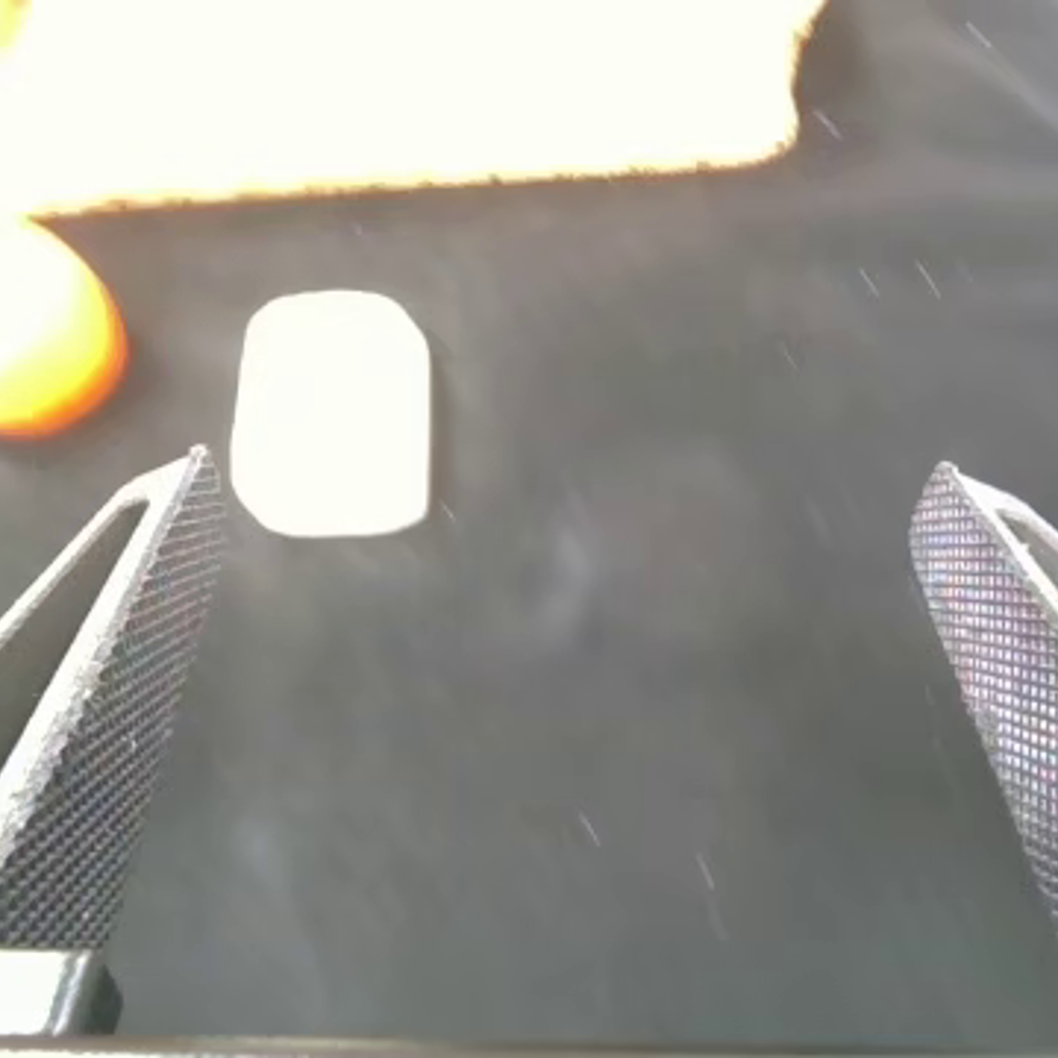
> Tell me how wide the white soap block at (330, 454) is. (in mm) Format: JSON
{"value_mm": 73}
